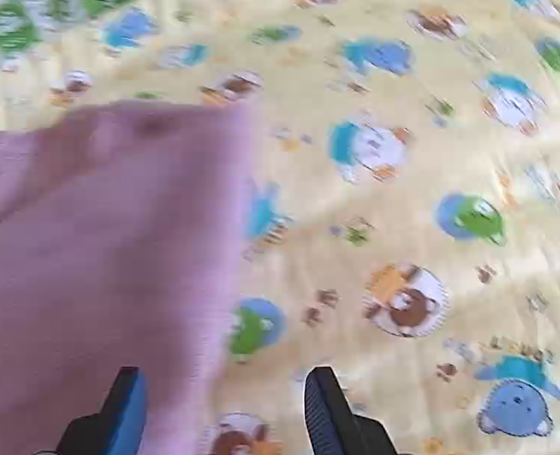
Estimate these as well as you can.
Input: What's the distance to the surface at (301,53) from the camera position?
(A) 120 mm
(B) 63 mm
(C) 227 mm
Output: (C)
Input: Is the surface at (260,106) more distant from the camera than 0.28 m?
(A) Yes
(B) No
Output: (B)
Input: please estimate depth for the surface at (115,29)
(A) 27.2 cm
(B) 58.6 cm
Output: (A)
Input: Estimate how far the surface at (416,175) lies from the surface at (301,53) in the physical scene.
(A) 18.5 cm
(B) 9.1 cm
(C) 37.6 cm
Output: (B)
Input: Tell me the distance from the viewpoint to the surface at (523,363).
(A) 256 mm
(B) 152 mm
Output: (B)
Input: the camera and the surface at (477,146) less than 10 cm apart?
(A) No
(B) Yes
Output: (A)
